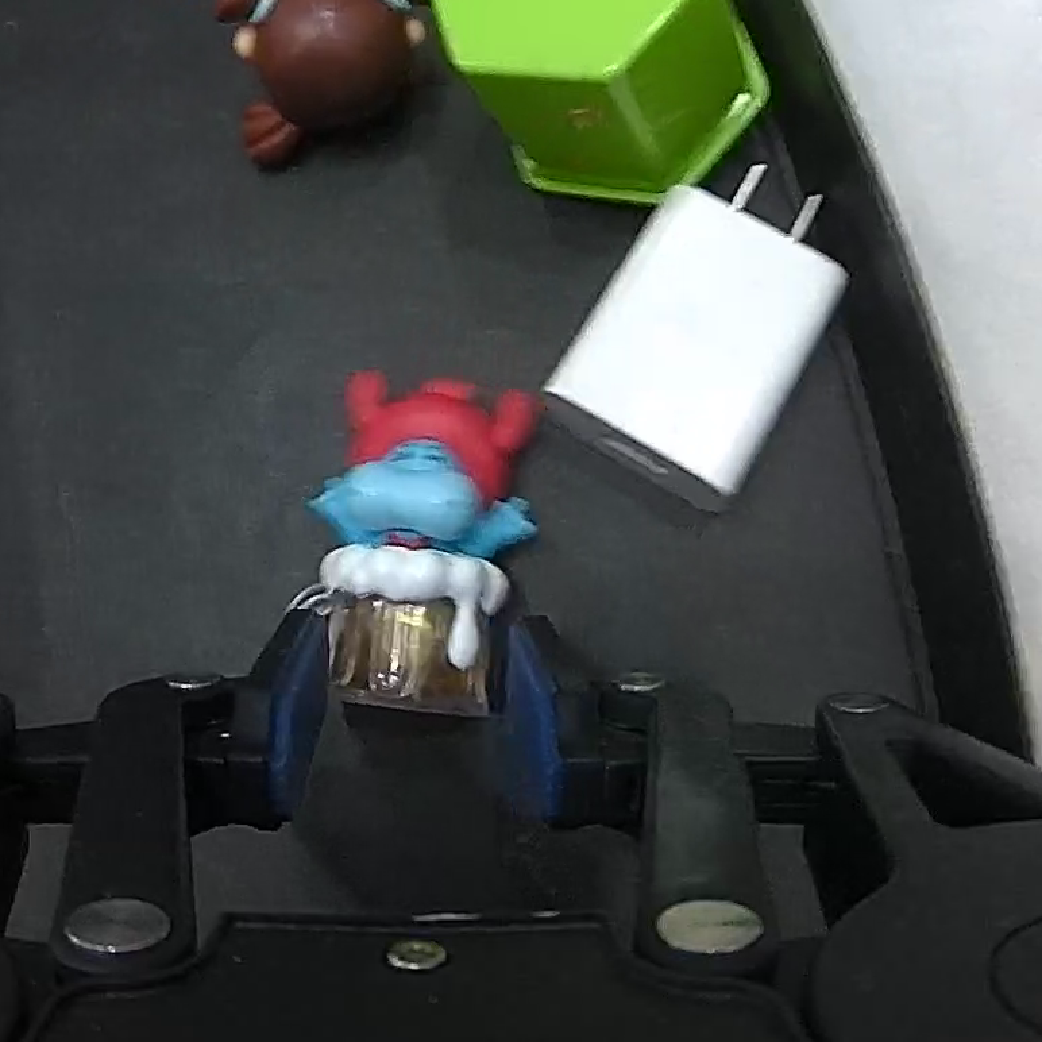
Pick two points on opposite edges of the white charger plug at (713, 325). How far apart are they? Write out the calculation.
Real size ≈ 3.6 cm
Opposite edges: (618, 270), (798, 374)
Apparent size = √((798 - 618)² + (374 - 270)²) = 208 px
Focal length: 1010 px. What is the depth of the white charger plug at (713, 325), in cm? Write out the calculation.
Distance = focal length · real size / apparent size = 1010 · 3.6 / 208 = 17.5 cm
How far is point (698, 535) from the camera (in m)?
0.173
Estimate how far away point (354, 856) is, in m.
0.166
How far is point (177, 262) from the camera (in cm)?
20.6
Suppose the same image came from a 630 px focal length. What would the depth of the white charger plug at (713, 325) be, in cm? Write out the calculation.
Distance = focal length · real size / apparent size = 630 · 3.6 / 208 = 10.9 cm
